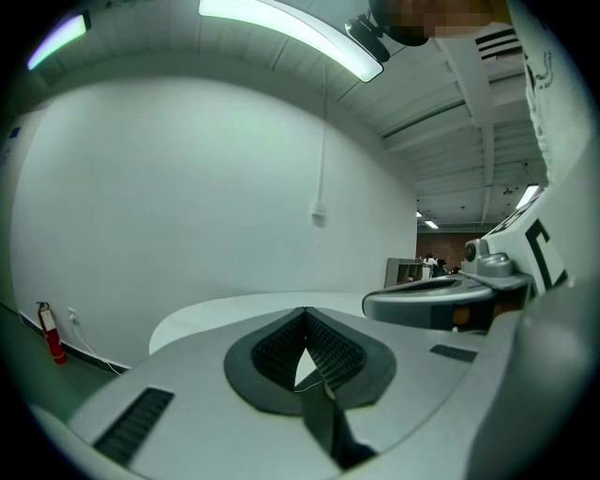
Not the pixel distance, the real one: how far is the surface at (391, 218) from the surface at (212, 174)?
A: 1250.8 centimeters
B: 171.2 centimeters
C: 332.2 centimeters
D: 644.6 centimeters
B
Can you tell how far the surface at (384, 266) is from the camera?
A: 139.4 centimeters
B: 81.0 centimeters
A
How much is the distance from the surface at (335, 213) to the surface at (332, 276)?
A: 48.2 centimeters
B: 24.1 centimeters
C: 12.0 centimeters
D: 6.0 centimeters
A
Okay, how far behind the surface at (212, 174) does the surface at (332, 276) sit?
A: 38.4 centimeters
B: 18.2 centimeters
A
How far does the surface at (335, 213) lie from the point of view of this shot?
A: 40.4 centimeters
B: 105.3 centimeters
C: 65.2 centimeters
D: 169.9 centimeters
B
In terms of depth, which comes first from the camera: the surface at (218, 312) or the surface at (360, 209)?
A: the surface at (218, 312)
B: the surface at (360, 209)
A
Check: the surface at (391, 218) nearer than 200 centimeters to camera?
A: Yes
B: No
A
